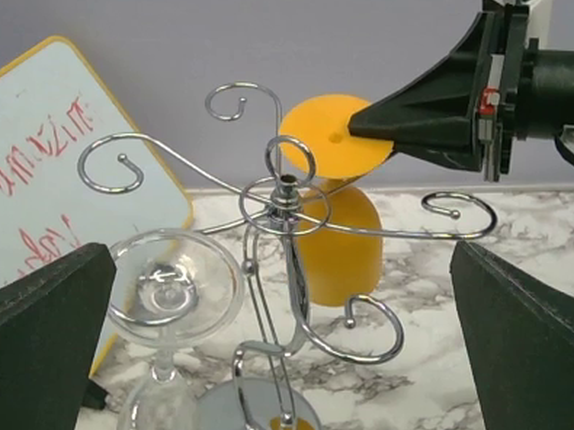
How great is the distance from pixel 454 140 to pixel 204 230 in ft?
1.612

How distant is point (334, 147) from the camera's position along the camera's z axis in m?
0.369

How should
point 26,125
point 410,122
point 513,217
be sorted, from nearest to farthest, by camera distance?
point 410,122 < point 26,125 < point 513,217

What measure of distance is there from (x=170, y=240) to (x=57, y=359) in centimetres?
17.6

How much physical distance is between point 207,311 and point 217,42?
0.494 m

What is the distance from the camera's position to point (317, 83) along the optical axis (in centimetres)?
76.1

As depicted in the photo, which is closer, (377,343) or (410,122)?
(410,122)

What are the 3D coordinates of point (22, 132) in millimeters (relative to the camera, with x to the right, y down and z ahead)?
(-269, -84, 584)

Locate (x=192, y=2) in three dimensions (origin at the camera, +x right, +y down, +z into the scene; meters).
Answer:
(-0.111, -0.251, 0.660)

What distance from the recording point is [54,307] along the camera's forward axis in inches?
4.64

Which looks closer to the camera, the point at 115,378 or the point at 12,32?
the point at 115,378

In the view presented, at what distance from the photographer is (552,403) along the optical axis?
0.090 meters

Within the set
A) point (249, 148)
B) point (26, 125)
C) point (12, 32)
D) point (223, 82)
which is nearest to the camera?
point (26, 125)

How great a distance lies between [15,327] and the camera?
0.102 meters

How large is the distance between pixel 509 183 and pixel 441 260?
0.809 feet

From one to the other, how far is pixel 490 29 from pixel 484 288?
0.278m

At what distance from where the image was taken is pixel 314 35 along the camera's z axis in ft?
2.335

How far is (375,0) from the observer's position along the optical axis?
0.689 metres

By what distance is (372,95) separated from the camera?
2.582 ft

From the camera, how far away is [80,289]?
0.431ft

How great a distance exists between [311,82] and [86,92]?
0.285m

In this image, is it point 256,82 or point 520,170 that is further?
point 520,170

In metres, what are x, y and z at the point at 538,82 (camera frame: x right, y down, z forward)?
(0.151, -0.080, 0.330)
